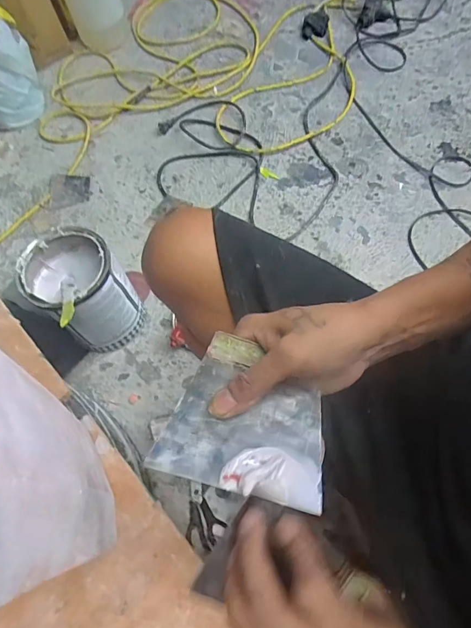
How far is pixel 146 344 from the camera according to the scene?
85.5cm

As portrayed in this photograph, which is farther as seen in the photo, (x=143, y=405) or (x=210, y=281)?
(x=143, y=405)

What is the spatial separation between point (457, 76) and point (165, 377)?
1.14m

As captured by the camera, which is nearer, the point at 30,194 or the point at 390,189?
the point at 390,189

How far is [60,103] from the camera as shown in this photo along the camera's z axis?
116.1cm

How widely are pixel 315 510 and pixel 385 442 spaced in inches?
5.91

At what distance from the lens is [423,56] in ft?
3.81

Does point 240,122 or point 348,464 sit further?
point 240,122

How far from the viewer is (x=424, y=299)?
29.5cm

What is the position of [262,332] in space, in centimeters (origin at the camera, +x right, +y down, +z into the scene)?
(2.0, 1.5, 27.5)

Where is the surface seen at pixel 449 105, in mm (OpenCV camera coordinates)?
(582, -552, 1084)

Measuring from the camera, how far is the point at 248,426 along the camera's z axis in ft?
0.87

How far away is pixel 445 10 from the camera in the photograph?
4.207ft

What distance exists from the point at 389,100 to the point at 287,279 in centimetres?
95.6

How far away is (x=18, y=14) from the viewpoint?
1129 mm

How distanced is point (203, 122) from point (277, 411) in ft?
3.35

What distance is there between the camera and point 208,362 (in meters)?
0.28

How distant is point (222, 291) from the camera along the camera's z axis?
15.01 inches

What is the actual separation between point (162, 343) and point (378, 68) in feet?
3.22

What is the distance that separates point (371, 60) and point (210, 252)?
1.10 meters

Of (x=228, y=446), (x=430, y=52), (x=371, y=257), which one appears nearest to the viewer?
(x=228, y=446)

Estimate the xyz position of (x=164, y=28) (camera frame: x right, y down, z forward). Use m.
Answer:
(-0.202, -0.834, 1.275)

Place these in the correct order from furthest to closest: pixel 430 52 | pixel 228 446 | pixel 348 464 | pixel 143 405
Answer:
pixel 430 52 → pixel 143 405 → pixel 348 464 → pixel 228 446
